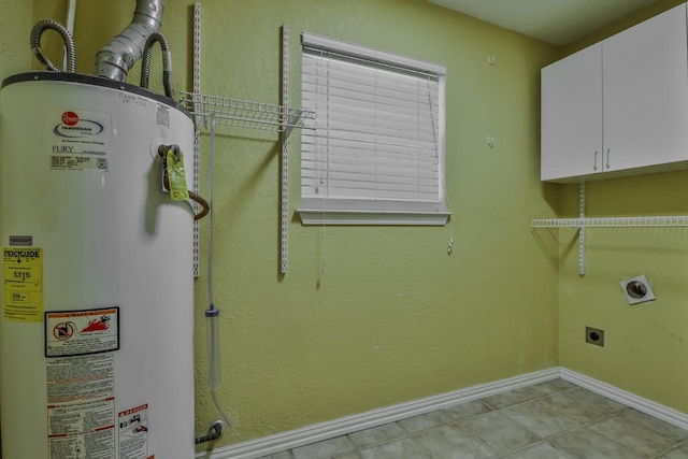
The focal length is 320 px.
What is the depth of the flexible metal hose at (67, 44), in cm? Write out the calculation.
Edge pixels: (52, 20), (52, 71)
True size ≈ 15.1 cm
Size in pixels = 71 - 20 = 51 px
Depth = focal length * true size / size in pixels = 320 * 15.1 / 51 = 94.7 cm
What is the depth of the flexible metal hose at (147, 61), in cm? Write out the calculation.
Edge pixels: (162, 33), (165, 95)
True size ≈ 21.5 cm
Size in pixels = sqrt((165 - 162)^2 + (95 - 33)^2) = 62 px
Depth = focal length * true size / size in pixels = 320 * 21.5 / 62 = 111.0 cm
